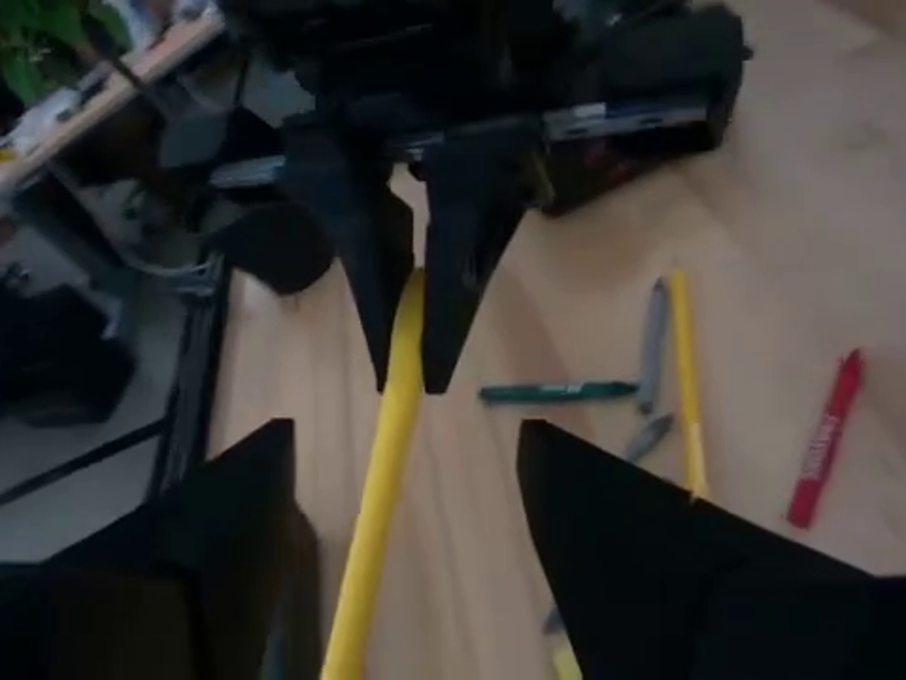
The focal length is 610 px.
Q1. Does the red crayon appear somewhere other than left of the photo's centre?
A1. Yes

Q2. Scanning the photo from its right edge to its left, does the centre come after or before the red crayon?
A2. After

